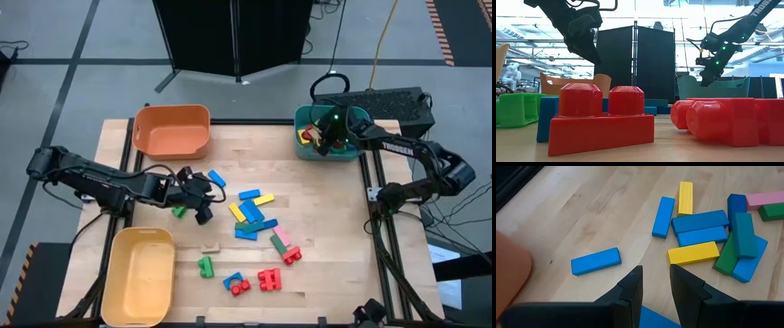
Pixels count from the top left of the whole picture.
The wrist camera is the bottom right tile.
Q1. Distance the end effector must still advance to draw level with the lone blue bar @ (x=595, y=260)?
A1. It's 10.6 cm.

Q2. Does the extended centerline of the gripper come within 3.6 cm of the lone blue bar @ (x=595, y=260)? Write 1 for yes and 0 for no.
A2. 0

